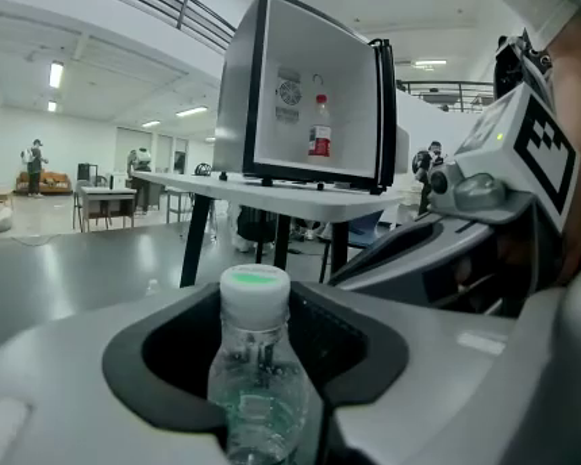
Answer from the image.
> Who's farther from the camera here, the point at (150, 230) or the red-labelled bottle @ (319, 129)? Return JSON.
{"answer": "point at (150, 230)"}
> Give the depth of the point at (399, 168) relative to the camera. (in cm) A rough figure will do. Return JSON.
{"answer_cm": 61}
> In this image, which is closer: the point at (396, 141) or the point at (108, 196)? Return JSON.
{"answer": "point at (396, 141)"}
> So how much further back is the point at (418, 22) than the point at (393, 164), then in cm? A rough figure will do. Return JSON.
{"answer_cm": 323}
> Find the depth of the point at (168, 277). (in cm) A rough figure will do. Return JSON.
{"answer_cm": 146}
> I'm wondering how far the point at (396, 141) is from the red-labelled bottle @ (319, 129). (in cm) A rough figure will do. Return JSON.
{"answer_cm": 25}
> Roughly how far is the point at (150, 230) from the point at (399, 168) in the actual scene in cm? A rough figure will do. Return JSON.
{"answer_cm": 291}
